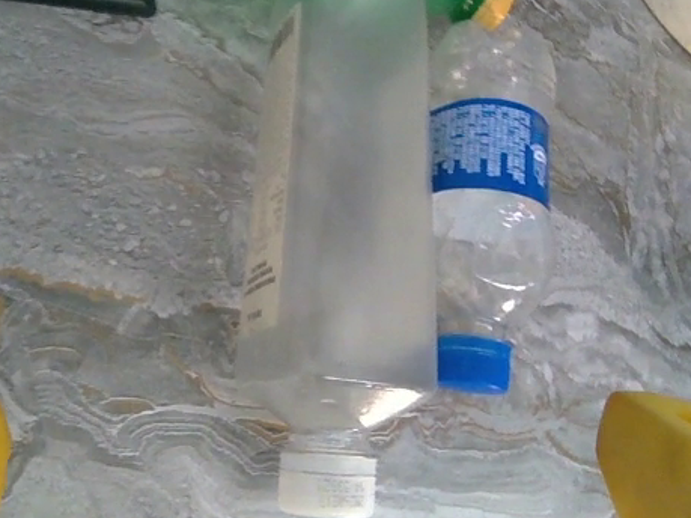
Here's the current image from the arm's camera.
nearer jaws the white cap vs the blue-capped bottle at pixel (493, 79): the white cap
